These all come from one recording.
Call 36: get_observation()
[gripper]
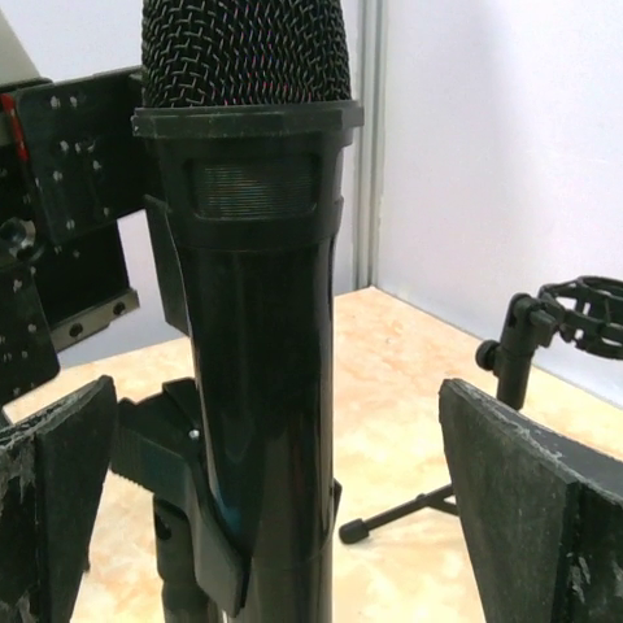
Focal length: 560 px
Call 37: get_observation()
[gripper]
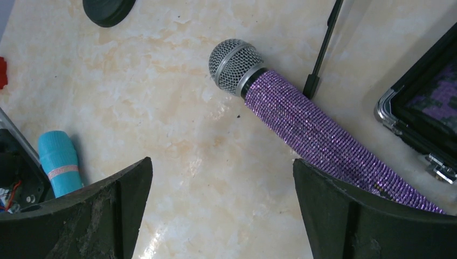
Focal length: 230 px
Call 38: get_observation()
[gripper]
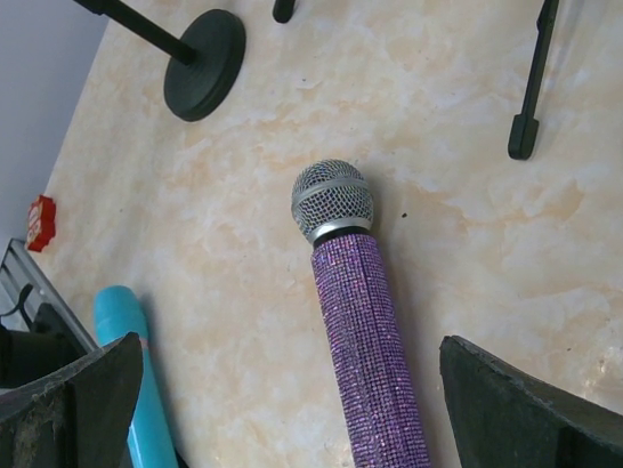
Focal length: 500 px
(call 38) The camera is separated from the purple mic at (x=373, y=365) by 0.26 m.
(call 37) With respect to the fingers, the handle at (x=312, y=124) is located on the right.
